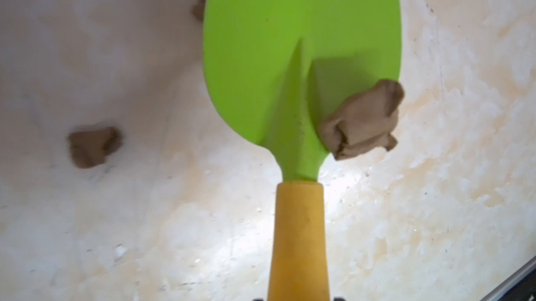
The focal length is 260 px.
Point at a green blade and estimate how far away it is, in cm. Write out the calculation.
Pixel: (304, 21)
Edges: (203, 61), (400, 61)
Span in the image = 400 − 203 = 197 px
True span ≈ 7.3 cm
Distance = focal length × true span ÷ span in the image = 260 × 7.3 ÷ 197 = 9.6 cm
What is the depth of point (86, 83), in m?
0.132
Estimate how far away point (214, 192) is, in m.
0.166
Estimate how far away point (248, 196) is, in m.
0.174
